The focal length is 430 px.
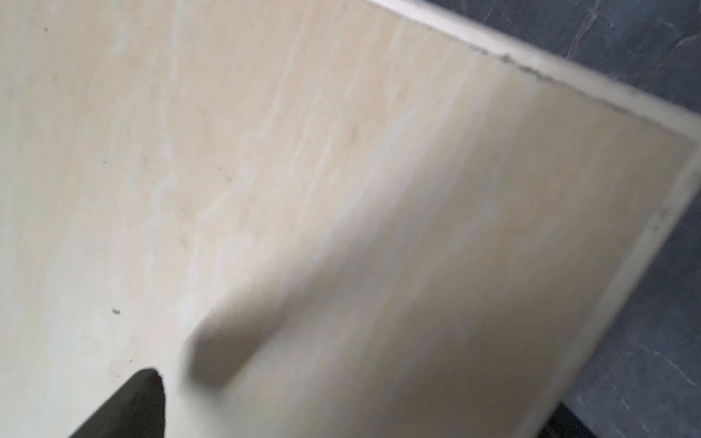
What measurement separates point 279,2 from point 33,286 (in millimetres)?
93

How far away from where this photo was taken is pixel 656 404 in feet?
0.44

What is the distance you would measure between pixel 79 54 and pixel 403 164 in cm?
7.8

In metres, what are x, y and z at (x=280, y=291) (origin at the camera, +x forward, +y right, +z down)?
(0.088, -0.014, 0.013)

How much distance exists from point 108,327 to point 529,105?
102 millimetres

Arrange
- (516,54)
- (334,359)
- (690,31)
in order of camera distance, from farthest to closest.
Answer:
(690,31), (334,359), (516,54)

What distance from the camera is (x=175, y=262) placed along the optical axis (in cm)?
9.5

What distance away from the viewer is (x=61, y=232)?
103mm

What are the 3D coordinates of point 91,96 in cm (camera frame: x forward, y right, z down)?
(9.3, -6.0, -2.6)

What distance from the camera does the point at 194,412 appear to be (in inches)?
3.93

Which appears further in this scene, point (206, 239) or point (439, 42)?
point (206, 239)

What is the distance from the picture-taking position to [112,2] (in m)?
0.09

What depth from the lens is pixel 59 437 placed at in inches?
4.54

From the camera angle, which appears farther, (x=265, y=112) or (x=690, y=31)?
(x=690, y=31)

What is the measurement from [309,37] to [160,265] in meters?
0.06

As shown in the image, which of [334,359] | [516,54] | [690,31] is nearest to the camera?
[516,54]

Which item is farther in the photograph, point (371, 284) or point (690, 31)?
point (690, 31)

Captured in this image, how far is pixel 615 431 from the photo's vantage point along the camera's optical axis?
5.71 inches

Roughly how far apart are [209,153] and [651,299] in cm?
13.6

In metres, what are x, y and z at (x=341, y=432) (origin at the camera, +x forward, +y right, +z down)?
(0.090, -0.002, 0.038)

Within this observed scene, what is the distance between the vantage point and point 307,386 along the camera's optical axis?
9.0 cm

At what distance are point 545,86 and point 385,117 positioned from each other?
0.03 meters

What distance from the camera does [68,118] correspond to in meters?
0.10
